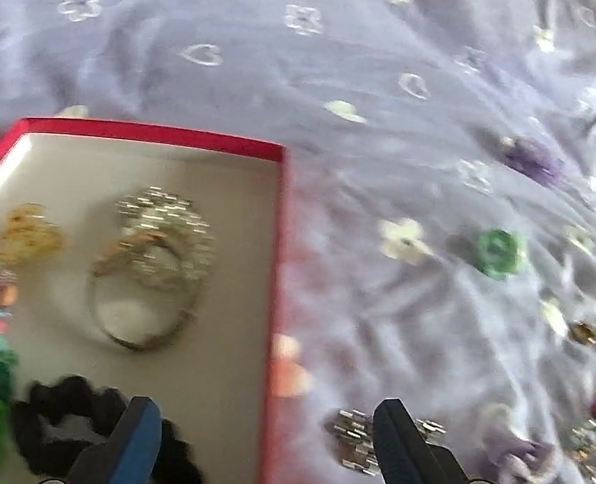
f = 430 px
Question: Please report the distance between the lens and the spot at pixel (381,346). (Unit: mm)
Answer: The depth is 244 millimetres.

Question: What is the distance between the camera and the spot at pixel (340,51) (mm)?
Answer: 460 millimetres.

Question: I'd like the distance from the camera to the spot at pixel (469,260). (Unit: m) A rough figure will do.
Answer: Close to 0.31 metres.

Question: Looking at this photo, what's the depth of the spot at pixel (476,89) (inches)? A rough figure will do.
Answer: 21 inches from the camera.

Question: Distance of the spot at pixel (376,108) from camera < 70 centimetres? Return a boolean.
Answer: true

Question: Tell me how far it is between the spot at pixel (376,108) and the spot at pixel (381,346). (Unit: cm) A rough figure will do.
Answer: The distance is about 26 centimetres.

